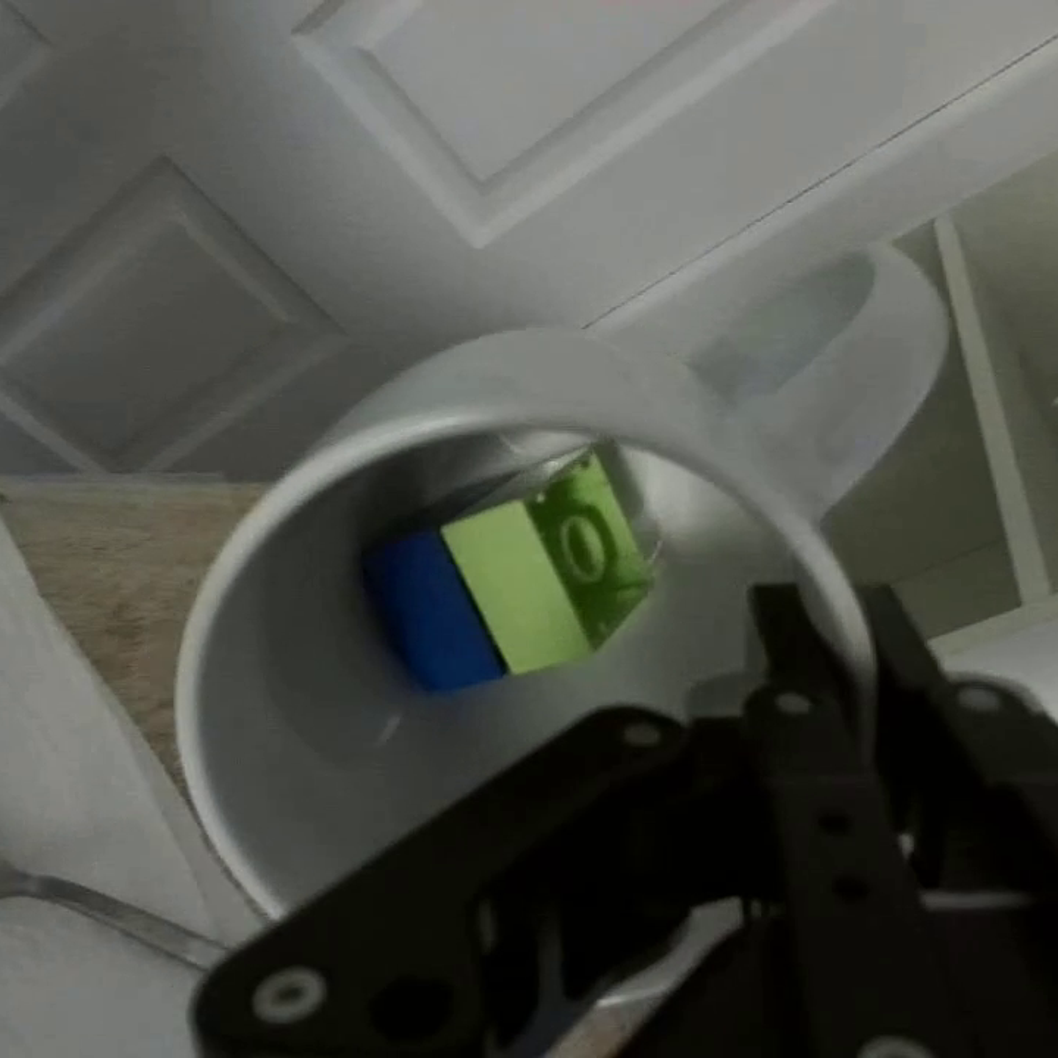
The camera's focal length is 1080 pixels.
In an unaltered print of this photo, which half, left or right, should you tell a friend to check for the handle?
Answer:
Left.
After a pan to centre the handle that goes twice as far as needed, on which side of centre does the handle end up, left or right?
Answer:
Right.
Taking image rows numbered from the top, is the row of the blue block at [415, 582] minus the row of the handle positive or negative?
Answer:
Negative.
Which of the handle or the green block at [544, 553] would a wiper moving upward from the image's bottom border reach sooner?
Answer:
The handle.
